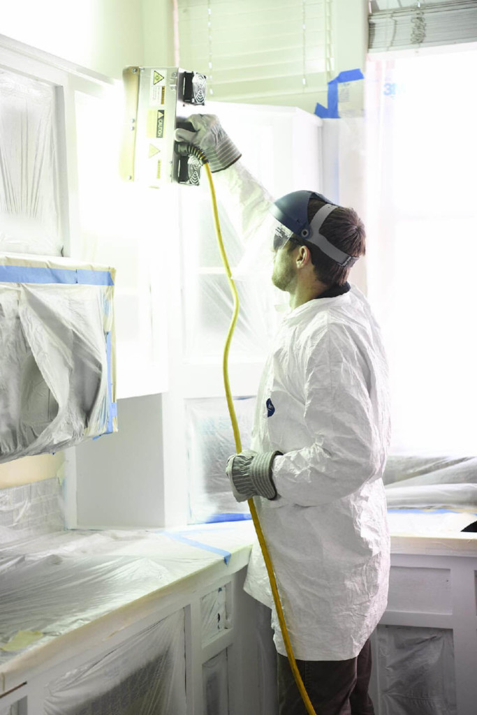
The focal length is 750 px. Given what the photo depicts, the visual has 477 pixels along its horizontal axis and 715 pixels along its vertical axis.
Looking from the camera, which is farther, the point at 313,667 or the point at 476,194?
the point at 476,194

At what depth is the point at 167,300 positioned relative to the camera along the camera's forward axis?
229 centimetres

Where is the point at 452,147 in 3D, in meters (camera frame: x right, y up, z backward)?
(0.77, 0.76, -2.70)

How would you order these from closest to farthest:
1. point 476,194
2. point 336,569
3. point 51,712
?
point 51,712
point 336,569
point 476,194

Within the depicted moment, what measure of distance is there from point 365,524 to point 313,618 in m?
0.26

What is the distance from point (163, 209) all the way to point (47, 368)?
0.88m

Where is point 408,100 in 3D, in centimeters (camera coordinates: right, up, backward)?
(62, 94, -272)

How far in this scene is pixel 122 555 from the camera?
200 centimetres

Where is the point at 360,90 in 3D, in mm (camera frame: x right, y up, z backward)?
(437, 955, -2674)

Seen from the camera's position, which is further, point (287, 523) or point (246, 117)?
point (246, 117)

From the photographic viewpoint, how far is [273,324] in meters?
2.45

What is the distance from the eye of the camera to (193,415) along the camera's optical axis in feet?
7.90

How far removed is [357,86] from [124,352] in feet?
4.42

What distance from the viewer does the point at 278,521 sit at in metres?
1.84

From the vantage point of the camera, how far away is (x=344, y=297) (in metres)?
1.89

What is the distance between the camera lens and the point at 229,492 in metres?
2.44

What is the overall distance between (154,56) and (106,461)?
1.46 meters

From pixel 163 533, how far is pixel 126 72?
1318 millimetres

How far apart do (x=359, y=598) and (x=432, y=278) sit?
4.40ft

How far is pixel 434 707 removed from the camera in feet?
7.44

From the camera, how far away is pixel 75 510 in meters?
2.39

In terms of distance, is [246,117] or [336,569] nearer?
[336,569]

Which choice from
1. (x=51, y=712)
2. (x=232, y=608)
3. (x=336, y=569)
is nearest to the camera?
(x=51, y=712)
